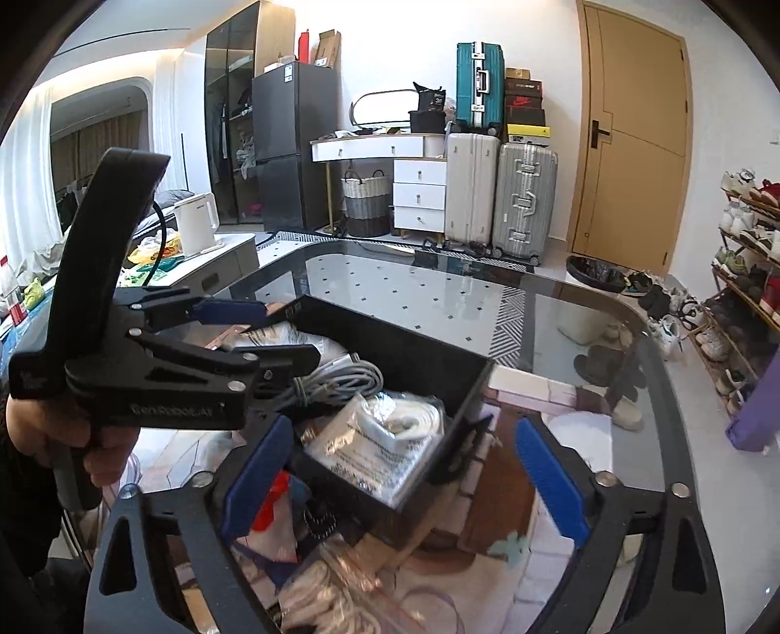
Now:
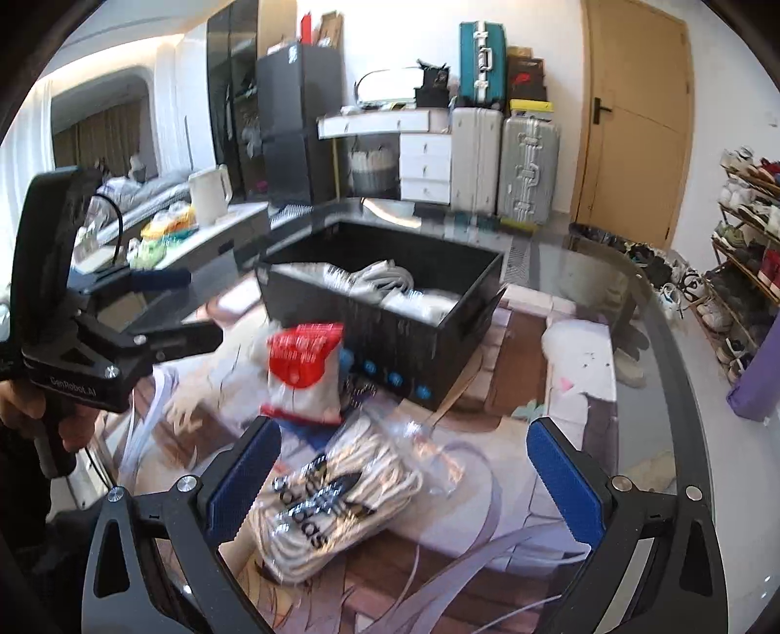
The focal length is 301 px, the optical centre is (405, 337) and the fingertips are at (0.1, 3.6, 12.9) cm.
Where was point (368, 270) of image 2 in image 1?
[329, 366]
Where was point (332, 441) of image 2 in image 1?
[287, 586]
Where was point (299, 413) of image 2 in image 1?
[252, 549]
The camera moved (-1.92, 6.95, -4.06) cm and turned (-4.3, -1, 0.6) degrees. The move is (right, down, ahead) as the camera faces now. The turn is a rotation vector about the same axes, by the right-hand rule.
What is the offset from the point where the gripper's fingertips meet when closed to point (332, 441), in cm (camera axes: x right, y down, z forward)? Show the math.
Same point in image 1: (287, 586)
Lens distortion: too large to triangulate
Estimated depth ≈ 16.5 cm
Right of the camera ≈ -4.3 cm
Down from the camera ≈ 6.1 cm
Offset = (right, down, depth) − fingertips = (-4.3, 6.1, 16.5) − (0.1, 3.6, 12.9) = (-4.4, 2.5, 3.6) cm
If I closed now, would that point be between the fingertips? no
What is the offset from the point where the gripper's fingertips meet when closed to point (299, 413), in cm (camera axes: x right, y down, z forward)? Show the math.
Same point in image 1: (252, 549)
Lens distortion: too large to triangulate
Estimated depth ≈ 18.0 cm
Right of the camera ≈ -6.8 cm
Down from the camera ≈ 4.9 cm
Offset = (right, down, depth) − fingertips = (-6.8, 4.9, 18.0) − (0.1, 3.6, 12.9) = (-6.9, 1.3, 5.1) cm
If I closed now, would that point be between the fingertips? no
